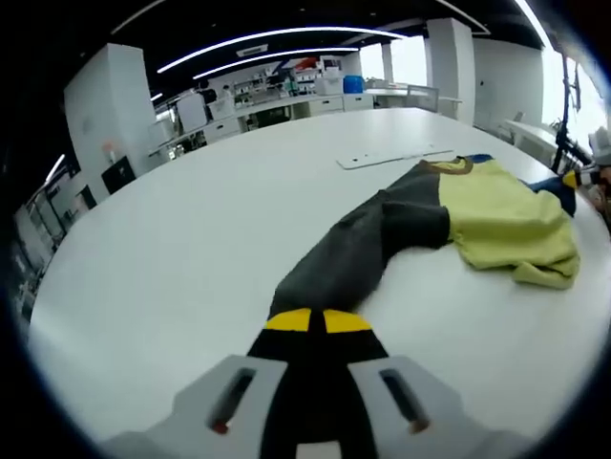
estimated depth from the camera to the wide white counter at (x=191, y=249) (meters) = 0.24
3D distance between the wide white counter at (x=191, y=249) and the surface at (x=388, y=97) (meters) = 3.30
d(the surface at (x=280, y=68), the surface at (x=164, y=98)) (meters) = 3.57
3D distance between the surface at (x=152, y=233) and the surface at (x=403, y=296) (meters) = 0.41
